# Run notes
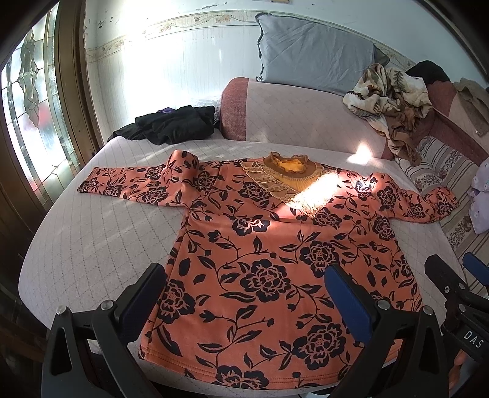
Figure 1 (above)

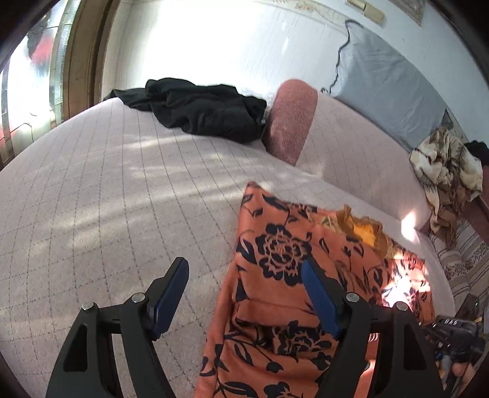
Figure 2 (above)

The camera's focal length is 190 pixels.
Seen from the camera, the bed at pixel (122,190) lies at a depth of 0.210 metres.
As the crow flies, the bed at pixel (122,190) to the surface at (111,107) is 0.338 metres.
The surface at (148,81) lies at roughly 0.393 metres from the camera.
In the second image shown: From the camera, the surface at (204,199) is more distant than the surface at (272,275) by 0.077 metres.
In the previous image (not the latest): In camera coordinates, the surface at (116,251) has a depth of 0.292 metres.
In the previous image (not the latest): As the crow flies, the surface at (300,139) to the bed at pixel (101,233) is 0.705 metres.
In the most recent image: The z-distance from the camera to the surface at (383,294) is 0.201 metres.
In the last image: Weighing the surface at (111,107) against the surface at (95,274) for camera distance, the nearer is the surface at (95,274).
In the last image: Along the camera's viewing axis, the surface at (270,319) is 0.136 metres out.
